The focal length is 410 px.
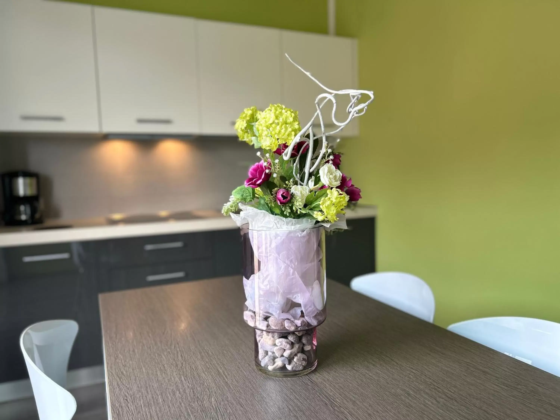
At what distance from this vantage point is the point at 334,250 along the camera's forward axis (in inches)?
117

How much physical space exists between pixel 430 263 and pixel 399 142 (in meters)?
0.84

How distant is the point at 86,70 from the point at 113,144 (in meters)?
0.57

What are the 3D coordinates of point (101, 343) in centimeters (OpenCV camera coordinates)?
(-107, 80, 244)

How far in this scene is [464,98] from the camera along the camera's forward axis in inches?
87.0

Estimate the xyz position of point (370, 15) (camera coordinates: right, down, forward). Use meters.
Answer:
(0.66, -1.42, 2.96)

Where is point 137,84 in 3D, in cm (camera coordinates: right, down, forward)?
(-89, -78, 253)

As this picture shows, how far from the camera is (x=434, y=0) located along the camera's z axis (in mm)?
2379

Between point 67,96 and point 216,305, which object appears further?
point 67,96

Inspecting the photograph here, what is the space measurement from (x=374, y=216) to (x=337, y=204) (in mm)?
2379

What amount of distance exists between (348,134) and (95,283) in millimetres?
2060

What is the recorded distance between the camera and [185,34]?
2.63m

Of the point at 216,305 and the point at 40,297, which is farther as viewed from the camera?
the point at 40,297

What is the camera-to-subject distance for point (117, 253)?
2430mm

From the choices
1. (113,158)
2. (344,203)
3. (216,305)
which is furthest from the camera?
(113,158)

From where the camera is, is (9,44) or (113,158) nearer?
(9,44)

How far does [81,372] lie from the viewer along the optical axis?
2.42 meters

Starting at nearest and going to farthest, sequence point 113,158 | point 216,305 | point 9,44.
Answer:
point 216,305, point 9,44, point 113,158

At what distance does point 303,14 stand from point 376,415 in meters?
3.24

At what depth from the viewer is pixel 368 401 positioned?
80cm

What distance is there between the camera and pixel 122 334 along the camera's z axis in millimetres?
1172

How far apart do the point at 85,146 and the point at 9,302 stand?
3.59ft

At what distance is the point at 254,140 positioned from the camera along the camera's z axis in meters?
0.96
